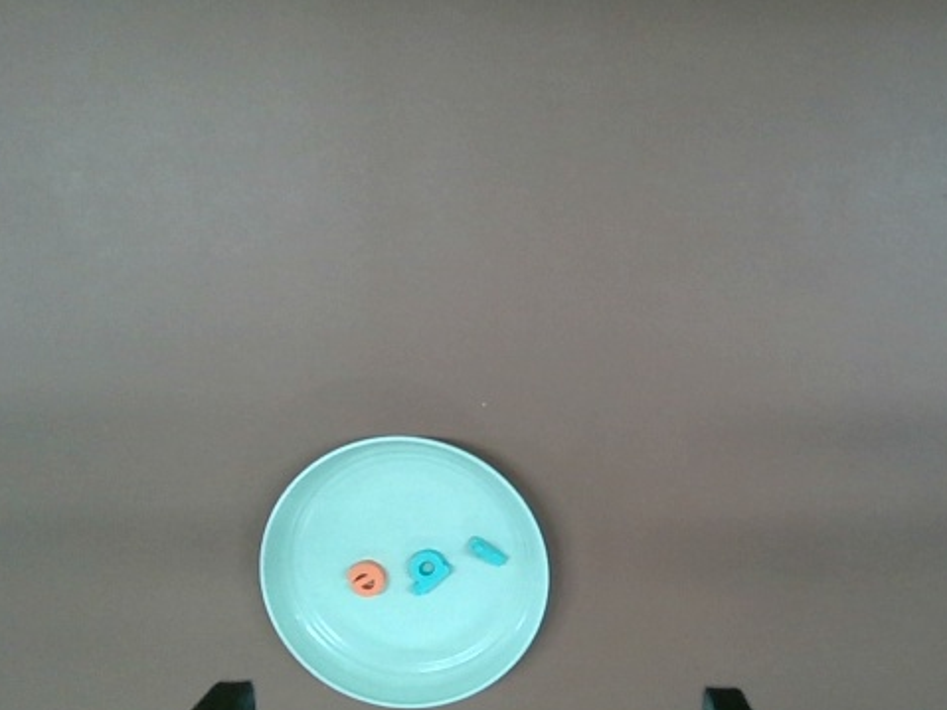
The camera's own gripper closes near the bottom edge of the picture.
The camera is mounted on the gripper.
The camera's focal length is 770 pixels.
Is the blue plate near column 380, row 501 on the gripper's right or left side? Reply in plain English. -> It's left for the blue plate near column 380, row 501.
